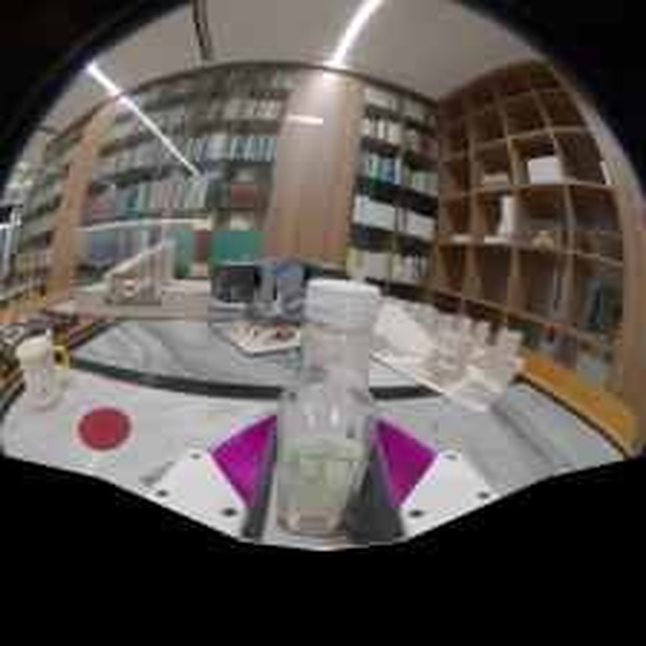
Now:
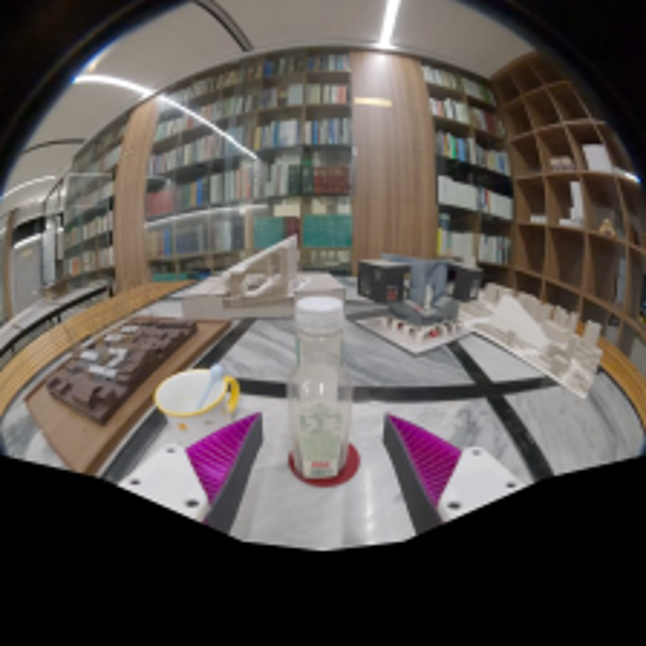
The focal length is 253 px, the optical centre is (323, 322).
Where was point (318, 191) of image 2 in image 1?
[233, 206]
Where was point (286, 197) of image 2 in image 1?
[202, 210]
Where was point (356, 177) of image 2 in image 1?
[271, 193]
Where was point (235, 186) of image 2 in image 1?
[158, 195]
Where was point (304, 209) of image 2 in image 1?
[218, 223]
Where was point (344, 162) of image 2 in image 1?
[263, 178]
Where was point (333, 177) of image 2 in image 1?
[248, 192]
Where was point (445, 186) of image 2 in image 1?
[361, 205]
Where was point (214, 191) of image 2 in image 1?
[140, 200]
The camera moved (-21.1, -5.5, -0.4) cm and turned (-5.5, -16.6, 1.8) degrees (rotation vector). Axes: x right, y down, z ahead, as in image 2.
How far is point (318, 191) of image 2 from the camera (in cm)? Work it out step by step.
Same point in image 1: (233, 206)
Lens distortion: too large to triangulate
Depth by eye ≈ 197.7 cm
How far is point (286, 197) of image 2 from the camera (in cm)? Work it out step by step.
Same point in image 1: (202, 210)
Lens distortion: too large to triangulate
Depth by eye ≈ 203.7 cm
